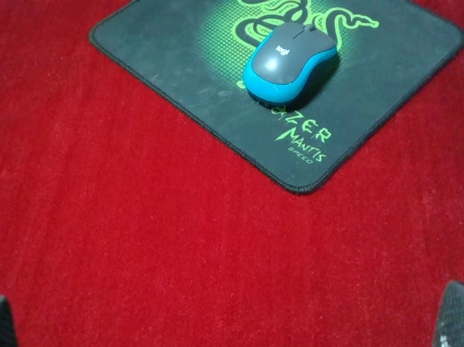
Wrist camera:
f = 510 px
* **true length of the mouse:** 3 in
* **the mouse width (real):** 2 in
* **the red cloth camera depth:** 15 in
